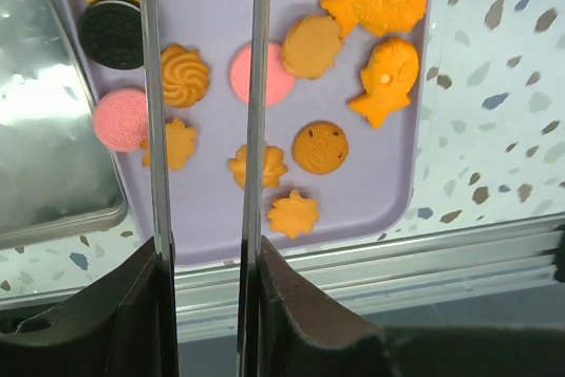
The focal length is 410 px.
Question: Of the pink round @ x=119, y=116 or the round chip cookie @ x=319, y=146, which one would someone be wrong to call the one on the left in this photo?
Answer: The round chip cookie

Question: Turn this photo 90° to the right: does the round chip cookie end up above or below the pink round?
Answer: Below

